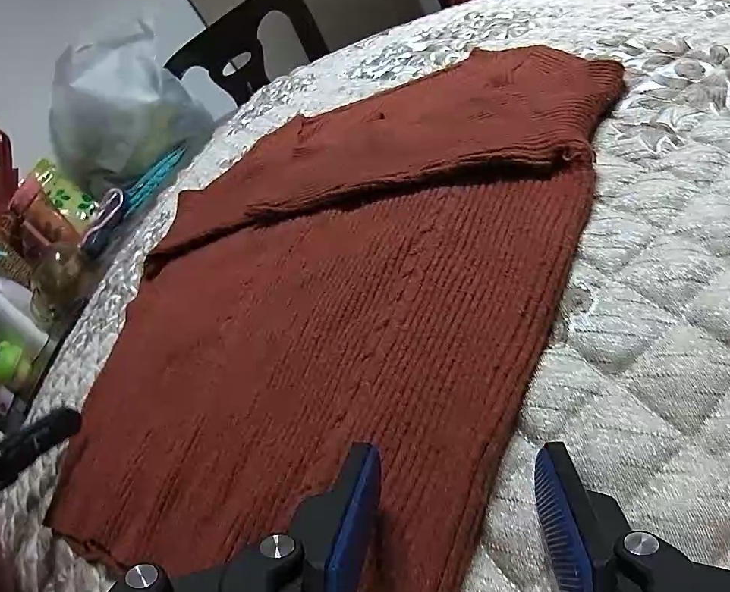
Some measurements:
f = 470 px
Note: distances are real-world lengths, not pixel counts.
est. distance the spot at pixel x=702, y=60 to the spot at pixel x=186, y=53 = 100.2 cm
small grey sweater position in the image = No small grey sweater in this image
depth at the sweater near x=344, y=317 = 19.5 cm
